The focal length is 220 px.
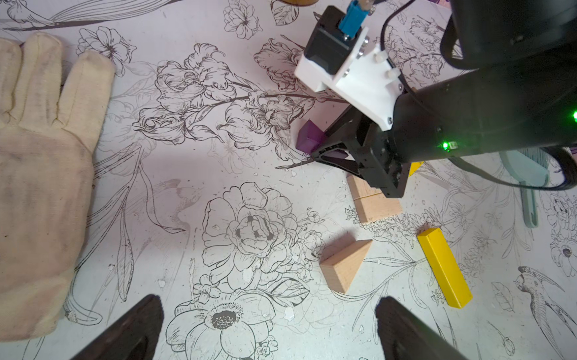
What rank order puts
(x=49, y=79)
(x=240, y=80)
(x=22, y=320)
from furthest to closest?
1. (x=240, y=80)
2. (x=49, y=79)
3. (x=22, y=320)

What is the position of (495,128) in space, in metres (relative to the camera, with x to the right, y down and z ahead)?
(0.132, -0.031, 0.155)

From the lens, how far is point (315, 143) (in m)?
0.265

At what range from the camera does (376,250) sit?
28.9cm

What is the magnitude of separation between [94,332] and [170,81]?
0.779 ft

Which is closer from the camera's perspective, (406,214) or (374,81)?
(374,81)

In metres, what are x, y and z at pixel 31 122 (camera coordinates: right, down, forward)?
(-0.229, -0.048, 0.179)

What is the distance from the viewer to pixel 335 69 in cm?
17.6

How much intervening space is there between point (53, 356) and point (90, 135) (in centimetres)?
17.1

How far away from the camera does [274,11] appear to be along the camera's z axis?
13.34 inches

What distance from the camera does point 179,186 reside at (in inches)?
8.64

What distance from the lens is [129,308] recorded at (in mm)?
177

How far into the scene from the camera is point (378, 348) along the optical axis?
0.833 ft

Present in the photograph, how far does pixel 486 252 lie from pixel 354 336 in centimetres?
26.4

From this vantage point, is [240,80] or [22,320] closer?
[22,320]

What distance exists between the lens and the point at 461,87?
0.166m

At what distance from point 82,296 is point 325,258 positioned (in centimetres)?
23.0

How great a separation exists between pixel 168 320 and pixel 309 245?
15.3 cm

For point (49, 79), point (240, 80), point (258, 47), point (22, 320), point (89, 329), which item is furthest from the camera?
point (258, 47)

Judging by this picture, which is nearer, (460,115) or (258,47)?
(460,115)

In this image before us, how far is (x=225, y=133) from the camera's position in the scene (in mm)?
255

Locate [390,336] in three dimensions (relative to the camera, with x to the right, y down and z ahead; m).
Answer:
(0.039, 0.057, 0.090)

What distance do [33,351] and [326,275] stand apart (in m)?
0.253
